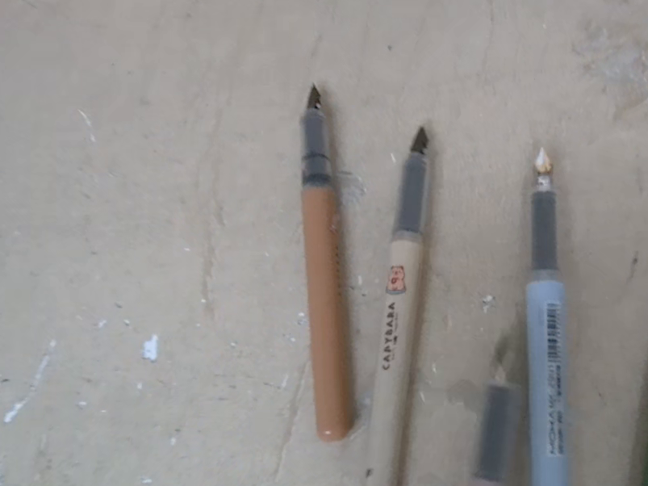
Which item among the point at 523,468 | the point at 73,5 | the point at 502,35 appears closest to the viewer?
the point at 523,468

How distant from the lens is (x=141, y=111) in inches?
9.69

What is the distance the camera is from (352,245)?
0.194 meters

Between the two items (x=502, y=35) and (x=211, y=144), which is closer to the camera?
(x=502, y=35)

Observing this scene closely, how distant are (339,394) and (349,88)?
4.39 inches

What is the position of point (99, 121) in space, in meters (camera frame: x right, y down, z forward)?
(-0.089, -0.045, 0.250)

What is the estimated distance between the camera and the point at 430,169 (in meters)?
0.195

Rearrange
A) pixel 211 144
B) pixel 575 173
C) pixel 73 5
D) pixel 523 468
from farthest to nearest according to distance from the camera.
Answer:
pixel 73 5
pixel 211 144
pixel 575 173
pixel 523 468

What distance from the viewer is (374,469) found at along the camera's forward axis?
0.535 feet

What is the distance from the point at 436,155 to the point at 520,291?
5.6 cm

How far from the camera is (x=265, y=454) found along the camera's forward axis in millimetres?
178

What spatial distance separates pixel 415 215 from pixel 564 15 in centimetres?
9.6

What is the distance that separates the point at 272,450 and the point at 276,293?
5.0 cm

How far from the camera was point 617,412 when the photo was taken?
0.147m

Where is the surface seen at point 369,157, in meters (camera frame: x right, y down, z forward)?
(0.019, -0.029, 0.205)

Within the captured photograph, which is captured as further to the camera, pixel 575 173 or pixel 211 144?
pixel 211 144

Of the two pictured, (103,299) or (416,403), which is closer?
(416,403)

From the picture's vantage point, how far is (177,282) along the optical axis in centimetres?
21.1

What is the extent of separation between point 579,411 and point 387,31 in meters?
0.153

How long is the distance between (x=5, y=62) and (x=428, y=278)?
0.715ft

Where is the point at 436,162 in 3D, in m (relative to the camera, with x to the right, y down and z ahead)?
(0.042, -0.026, 0.195)

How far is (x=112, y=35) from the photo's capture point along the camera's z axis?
267mm

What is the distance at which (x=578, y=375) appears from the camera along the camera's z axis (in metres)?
0.155
